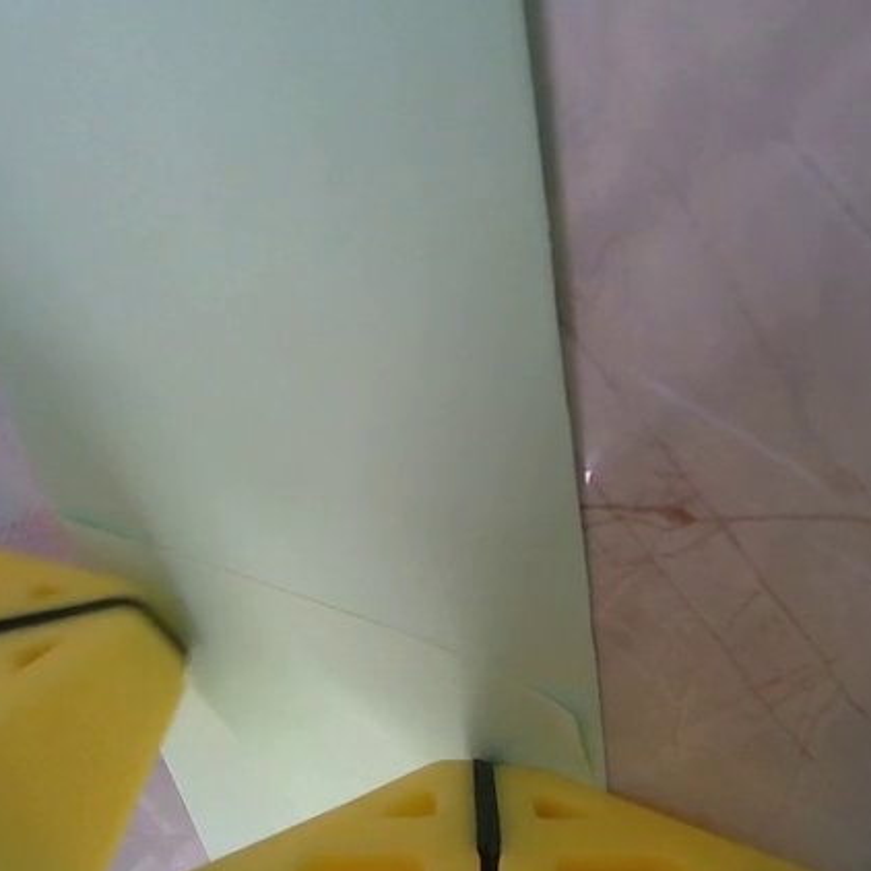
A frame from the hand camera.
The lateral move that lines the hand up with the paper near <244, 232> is 22 mm left.
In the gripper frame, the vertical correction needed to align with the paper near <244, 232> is 62 mm up.
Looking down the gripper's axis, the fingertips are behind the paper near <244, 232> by 7 mm.
